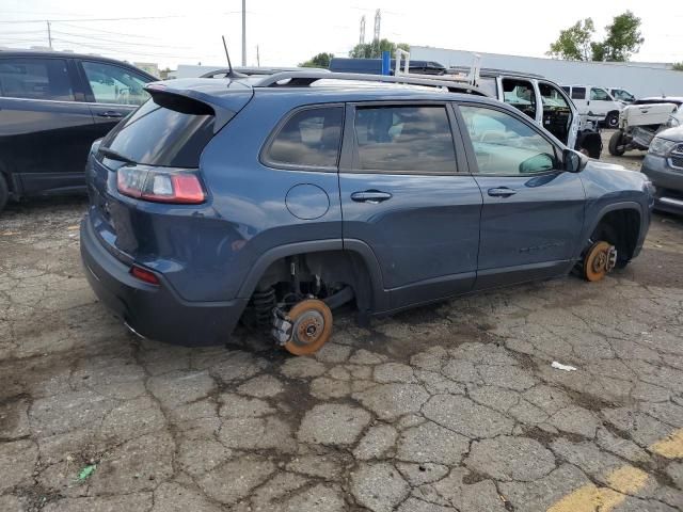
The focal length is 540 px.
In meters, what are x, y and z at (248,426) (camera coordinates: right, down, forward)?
(-0.46, 0.84, 2.63)

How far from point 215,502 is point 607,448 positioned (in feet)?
6.15

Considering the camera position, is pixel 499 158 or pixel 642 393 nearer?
pixel 642 393

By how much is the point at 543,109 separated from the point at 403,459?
30.5ft

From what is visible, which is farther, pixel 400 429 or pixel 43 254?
pixel 43 254

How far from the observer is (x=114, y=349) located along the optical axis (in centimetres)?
324

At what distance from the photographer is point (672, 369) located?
340 centimetres

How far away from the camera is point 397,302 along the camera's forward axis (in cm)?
340

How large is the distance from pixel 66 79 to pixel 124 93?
658 millimetres

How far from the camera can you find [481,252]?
144 inches

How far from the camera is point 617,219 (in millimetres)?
4801

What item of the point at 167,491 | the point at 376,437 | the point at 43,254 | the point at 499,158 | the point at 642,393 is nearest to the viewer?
the point at 167,491

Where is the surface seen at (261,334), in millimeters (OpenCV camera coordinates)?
(-520, 513, 3500)

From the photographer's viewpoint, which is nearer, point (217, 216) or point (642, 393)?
point (217, 216)

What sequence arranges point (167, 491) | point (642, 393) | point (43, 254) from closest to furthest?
point (167, 491)
point (642, 393)
point (43, 254)

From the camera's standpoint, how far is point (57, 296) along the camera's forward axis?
396 cm

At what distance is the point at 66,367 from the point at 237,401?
105cm

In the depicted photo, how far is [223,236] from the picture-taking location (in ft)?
8.71

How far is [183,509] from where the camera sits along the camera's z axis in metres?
2.11

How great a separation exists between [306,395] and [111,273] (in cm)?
122

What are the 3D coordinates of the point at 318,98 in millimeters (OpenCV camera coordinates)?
(-128, -881, 2996)

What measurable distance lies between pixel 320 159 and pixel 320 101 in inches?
12.8

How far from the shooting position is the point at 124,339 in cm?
335
